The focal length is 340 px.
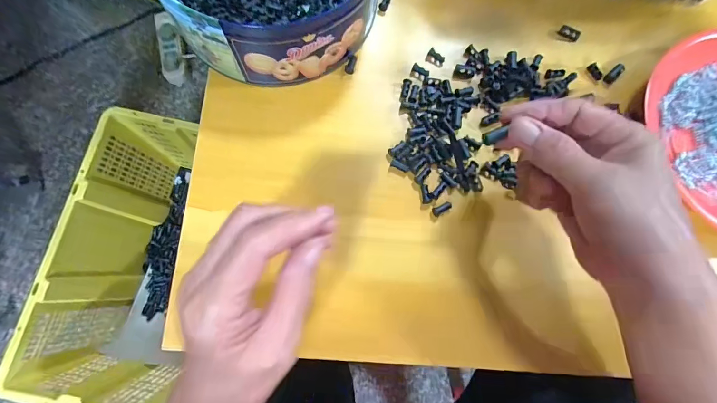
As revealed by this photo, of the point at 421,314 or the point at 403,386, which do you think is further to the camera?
the point at 403,386

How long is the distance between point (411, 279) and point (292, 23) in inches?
10.00

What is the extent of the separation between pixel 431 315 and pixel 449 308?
15mm

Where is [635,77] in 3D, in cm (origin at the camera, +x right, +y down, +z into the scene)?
(25.5, -11.4, 31.7)

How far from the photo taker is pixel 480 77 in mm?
317

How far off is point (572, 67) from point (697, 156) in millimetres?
133

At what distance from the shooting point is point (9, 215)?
81.2cm

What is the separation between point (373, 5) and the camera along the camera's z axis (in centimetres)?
32.8

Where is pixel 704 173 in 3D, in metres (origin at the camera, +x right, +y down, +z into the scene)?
(0.303, -0.024, 0.302)

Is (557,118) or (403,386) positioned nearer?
(557,118)

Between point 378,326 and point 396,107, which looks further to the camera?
point 396,107

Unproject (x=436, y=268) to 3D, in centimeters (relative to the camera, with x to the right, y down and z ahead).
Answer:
(6.5, 5.6, 28.9)

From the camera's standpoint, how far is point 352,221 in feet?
0.949

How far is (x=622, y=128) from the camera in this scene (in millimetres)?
201

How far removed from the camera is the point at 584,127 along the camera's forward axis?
0.211 meters

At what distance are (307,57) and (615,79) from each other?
28.1cm

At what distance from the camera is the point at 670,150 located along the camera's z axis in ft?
1.012

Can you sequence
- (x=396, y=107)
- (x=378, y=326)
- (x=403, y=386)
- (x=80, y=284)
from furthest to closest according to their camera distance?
(x=403, y=386) → (x=80, y=284) → (x=396, y=107) → (x=378, y=326)

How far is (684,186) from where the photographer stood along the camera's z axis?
292 mm

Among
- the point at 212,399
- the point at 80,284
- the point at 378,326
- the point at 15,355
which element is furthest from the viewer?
the point at 80,284

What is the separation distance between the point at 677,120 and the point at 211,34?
1.320 ft

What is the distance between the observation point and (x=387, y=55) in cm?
31.7

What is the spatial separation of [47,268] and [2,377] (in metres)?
0.162
